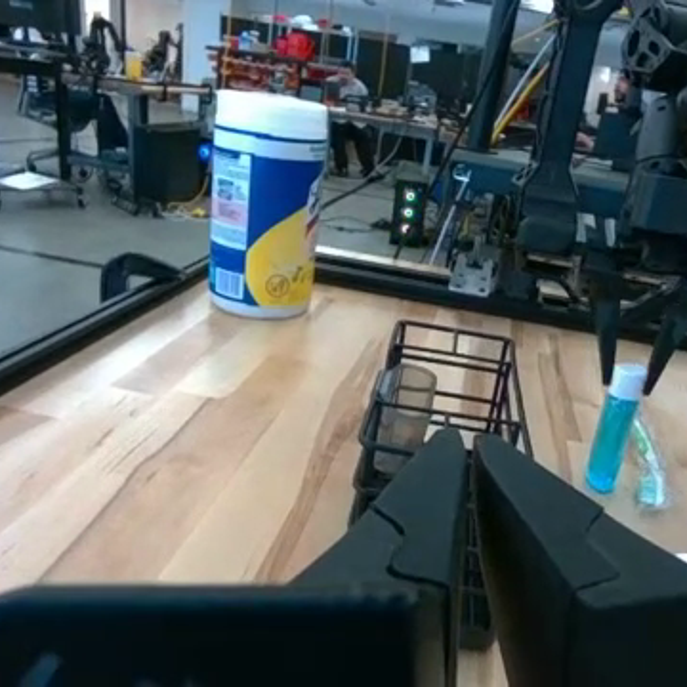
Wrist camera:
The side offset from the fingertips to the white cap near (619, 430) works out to 0.131 m right.
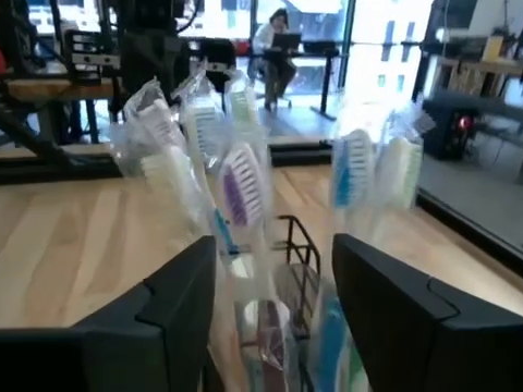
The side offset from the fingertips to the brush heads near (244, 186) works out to 0.012 m left.
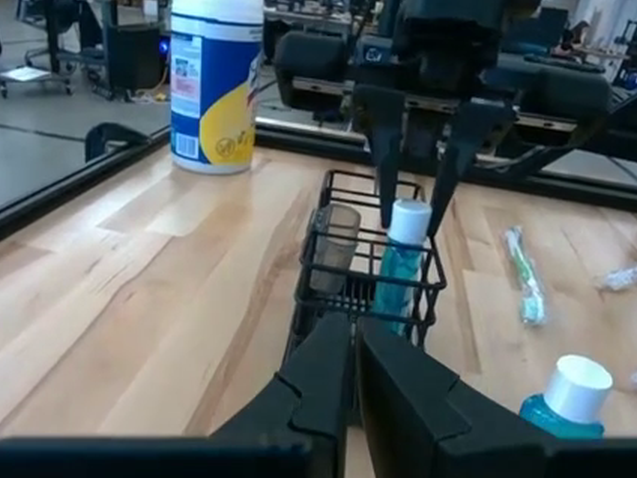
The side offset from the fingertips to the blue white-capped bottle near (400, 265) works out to 0.044 m right.
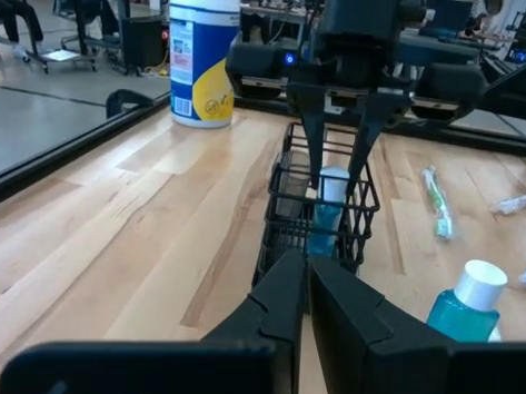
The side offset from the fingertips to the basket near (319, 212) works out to 0.026 m right.
